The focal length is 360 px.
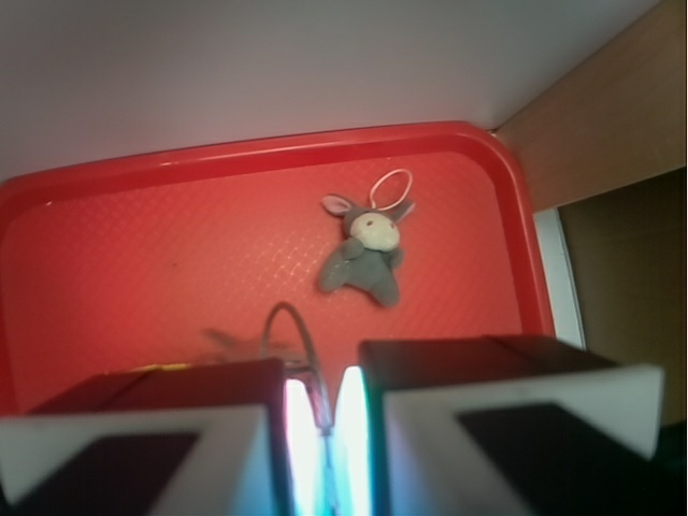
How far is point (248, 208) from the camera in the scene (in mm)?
239

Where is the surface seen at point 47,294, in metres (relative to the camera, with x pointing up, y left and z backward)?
(-0.020, 0.181, -0.219)

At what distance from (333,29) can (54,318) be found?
0.24 meters

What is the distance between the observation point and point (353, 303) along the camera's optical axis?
243mm

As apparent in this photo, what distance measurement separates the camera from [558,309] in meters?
0.27

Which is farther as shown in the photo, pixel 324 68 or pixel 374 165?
pixel 374 165

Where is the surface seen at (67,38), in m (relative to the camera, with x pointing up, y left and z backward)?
(0.091, 0.104, -0.129)

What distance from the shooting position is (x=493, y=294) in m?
0.26

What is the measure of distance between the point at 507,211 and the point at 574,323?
106 millimetres

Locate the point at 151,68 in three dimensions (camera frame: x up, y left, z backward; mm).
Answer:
(89, 80, -156)

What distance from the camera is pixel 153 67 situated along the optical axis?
155 millimetres

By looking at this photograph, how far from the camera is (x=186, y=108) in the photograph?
0.19 meters

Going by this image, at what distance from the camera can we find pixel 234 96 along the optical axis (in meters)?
0.18

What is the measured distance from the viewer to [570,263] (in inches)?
10.66

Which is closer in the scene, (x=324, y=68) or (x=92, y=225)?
(x=324, y=68)

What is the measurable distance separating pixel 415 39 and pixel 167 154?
16.2 cm

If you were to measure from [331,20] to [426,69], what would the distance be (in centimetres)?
6.6

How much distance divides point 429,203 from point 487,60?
9.8cm

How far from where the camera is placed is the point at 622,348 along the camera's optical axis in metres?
0.24

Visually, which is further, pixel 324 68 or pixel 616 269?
pixel 616 269

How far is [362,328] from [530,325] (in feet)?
0.41
